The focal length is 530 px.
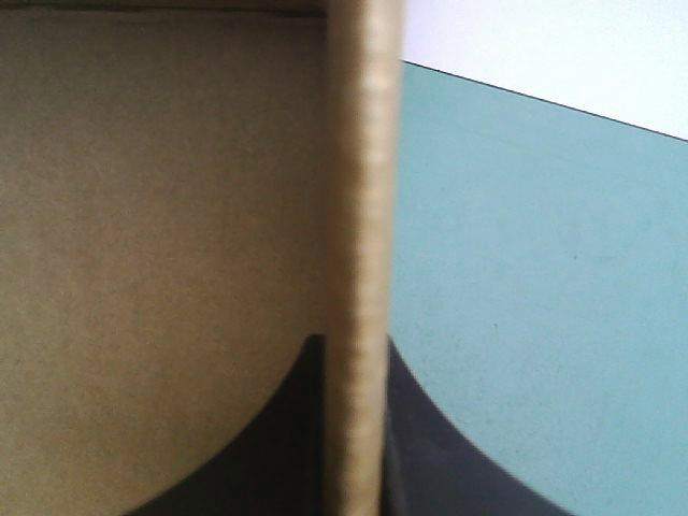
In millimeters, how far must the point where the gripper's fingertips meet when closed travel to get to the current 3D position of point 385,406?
36

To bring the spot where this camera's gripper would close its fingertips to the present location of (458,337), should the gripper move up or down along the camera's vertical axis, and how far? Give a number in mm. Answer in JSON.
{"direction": "down", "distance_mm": 47}

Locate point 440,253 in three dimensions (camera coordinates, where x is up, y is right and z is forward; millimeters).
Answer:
(-16, 79, 430)

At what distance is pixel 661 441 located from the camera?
377 millimetres

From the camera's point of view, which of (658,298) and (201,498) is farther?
(658,298)

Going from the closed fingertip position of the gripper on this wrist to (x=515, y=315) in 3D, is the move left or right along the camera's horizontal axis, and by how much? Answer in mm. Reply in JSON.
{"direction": "right", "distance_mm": 132}

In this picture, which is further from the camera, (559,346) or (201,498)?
(559,346)

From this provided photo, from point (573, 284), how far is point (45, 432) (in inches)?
14.48

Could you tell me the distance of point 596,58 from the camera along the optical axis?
48.8 cm

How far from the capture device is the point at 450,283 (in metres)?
0.421

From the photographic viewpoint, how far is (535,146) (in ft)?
1.523

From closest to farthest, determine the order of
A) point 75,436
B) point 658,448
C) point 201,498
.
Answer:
point 201,498 < point 75,436 < point 658,448

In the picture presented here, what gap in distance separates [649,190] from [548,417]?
8.26 inches

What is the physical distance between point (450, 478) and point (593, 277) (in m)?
0.399

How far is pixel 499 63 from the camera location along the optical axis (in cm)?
49.3

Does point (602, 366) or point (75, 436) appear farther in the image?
point (602, 366)

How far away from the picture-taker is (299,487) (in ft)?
0.213

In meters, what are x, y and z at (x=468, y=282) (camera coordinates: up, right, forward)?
(-0.039, 0.099, 0.421)

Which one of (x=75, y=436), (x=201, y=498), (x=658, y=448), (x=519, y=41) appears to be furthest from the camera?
(x=519, y=41)

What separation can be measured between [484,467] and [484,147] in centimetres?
42.0

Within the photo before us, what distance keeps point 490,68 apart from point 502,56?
15 mm

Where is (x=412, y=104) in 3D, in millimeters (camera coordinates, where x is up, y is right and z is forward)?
(117, 63, 483)

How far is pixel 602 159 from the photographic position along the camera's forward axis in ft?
1.505

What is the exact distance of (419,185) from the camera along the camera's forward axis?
0.453 metres

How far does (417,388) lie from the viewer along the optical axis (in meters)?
0.093

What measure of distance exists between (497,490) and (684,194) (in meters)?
0.469

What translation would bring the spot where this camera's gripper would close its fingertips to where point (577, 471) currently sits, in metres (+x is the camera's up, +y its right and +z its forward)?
(-0.133, 0.161, 0.249)
